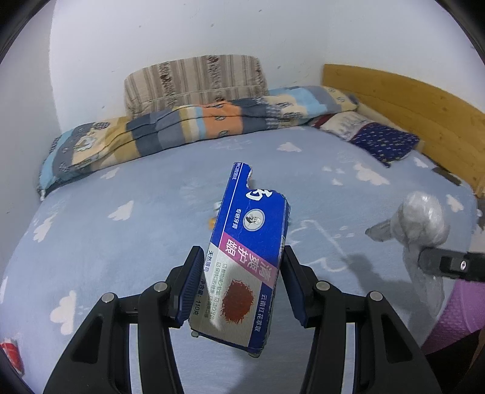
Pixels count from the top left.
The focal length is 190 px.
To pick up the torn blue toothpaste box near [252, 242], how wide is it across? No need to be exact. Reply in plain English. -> For the torn blue toothpaste box near [252, 242], the width is 4 centimetres.
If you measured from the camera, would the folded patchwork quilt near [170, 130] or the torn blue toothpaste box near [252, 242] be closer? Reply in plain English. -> Of the folded patchwork quilt near [170, 130] and the torn blue toothpaste box near [252, 242], the lower depth value goes to the torn blue toothpaste box.
